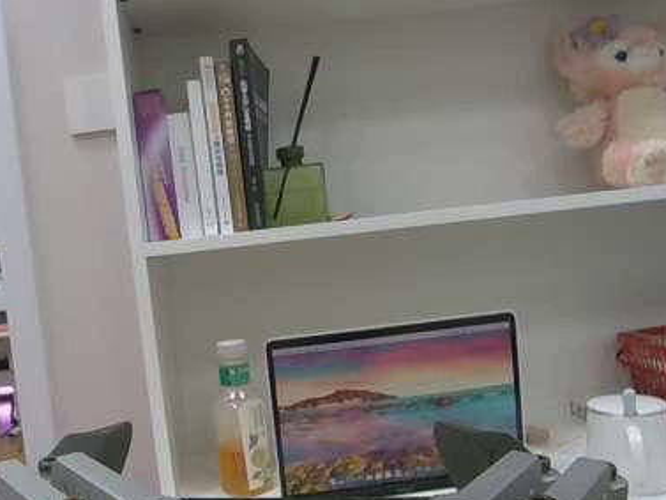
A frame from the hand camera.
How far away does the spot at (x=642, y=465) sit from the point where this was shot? Maybe 80.2 cm.
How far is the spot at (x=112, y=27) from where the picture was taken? Approximately 85.4 cm.
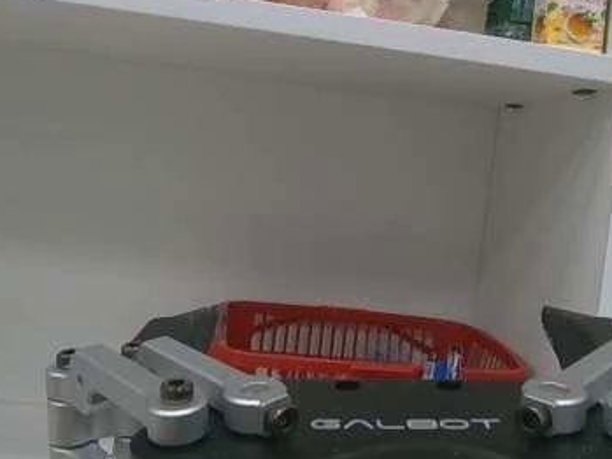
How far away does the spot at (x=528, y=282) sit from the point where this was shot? Maybe 56.3 cm.
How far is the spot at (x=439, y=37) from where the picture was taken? Approximately 41.6 cm.
